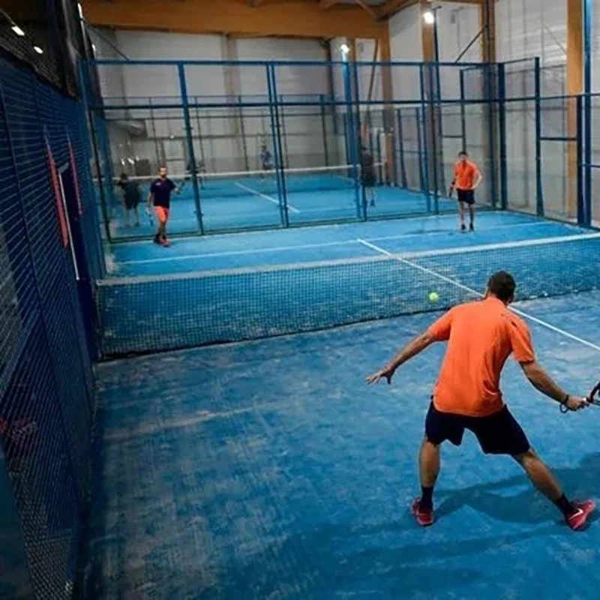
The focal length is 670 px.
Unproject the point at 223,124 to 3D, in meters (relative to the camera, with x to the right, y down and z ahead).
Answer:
(-3.62, -8.37, 31.91)

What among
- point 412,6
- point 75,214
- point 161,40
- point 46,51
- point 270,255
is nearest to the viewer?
point 75,214

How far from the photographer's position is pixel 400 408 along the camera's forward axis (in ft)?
20.6

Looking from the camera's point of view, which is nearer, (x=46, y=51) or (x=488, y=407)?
(x=488, y=407)

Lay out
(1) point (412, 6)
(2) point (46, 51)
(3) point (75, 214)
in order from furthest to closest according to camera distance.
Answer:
(1) point (412, 6) → (2) point (46, 51) → (3) point (75, 214)

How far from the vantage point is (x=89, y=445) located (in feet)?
19.0

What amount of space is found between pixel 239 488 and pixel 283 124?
91.5 feet

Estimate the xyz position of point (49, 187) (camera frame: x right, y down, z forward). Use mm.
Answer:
(-2218, -998, 5930)

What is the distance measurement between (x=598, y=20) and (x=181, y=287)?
1107 centimetres

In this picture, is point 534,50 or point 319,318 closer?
point 319,318

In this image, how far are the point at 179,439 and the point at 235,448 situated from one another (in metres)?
0.57

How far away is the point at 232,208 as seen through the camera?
77.0ft

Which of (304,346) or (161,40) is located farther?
(161,40)

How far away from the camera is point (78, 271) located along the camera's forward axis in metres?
8.00

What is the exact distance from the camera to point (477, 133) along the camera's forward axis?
2033 cm

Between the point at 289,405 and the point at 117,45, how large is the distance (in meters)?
27.7

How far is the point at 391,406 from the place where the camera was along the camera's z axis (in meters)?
6.33

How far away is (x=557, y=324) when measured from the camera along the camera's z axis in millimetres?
8500

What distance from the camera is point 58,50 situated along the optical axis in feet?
33.1

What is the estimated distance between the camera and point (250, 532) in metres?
4.52

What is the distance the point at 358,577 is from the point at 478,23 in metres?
19.4

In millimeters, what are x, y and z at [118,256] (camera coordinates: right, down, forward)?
(-4048, -981, 14992)

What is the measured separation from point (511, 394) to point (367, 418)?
1450 mm
